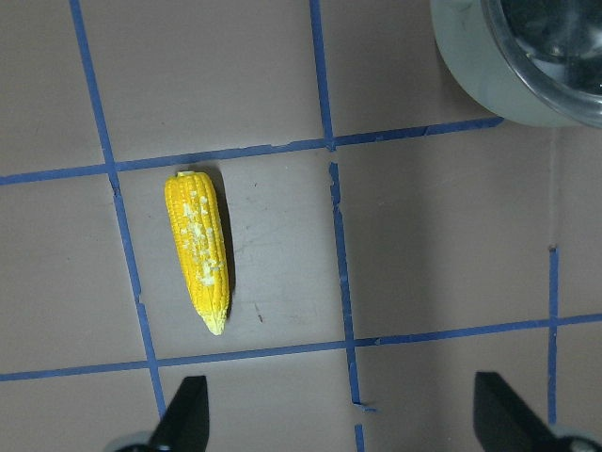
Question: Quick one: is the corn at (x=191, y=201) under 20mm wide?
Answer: no

